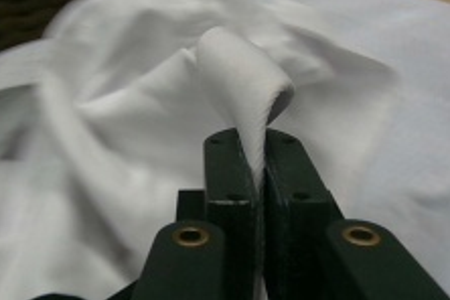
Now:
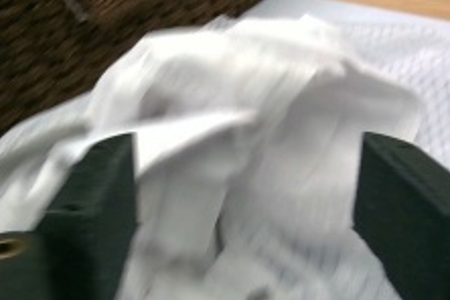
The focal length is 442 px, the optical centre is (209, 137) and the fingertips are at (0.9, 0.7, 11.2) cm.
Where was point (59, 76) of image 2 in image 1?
[21, 13]
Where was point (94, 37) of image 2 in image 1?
out of view
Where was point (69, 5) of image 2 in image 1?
out of view
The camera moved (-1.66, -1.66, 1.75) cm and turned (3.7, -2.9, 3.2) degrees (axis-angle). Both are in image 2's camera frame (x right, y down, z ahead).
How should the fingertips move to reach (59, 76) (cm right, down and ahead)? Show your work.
In image 1: (21, 13)
Lens distortion: small
Without the rotation = (21, 13) rotated by (-3.7, 2.9, -3.2) degrees = (44, 55)
Shift in y = 55 - 76 = -21 px
Pixels from centre = 55 - 137 = -82 px
Depth = (focal length * move down - pixels from centre * move ahead) / shift = (442 * (-1.66) - (-82) * 1.75) / (-21) = (-733.72 - (-143.5)) / (-21) = -590.22 / (-21) = 28.1 cm
Right of the camera = (x - centre x) * depth / focal length = (59 - 209) * 28.1 / 442 = -9.5 cm
Down from the camera = (y - centre y) * depth / focal length = (76 - 137) * 28.1 / 442 = -3.9 cm
Offset = (right, down, depth) - fingertips = (-9.5, -3.9, 28.1) - (0.9, 0.7, 11.2) = (-10.4, -4.6, 16.9) cm
If I closed now, would that point be between the fingertips? no
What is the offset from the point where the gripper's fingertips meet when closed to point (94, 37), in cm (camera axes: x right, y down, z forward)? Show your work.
In image 1: out of view, so can't triangulate
Depth: about 29.1 cm
Right of the camera = (x - centre x) * depth / focal length = (94 - 209) * 29.1 / 442 = -7.6 cm
Down from the camera = (y - centre y) * depth / focal length = (37 - 137) * 29.1 / 442 = -6.6 cm
Offset = (right, down, depth) - fingertips = (-7.6, -6.6, 29.1) - (0.9, 0.7, 11.2) = (-8.5, -7.3, 17.9) cm
If I closed now, would that point be between the fingertips? no
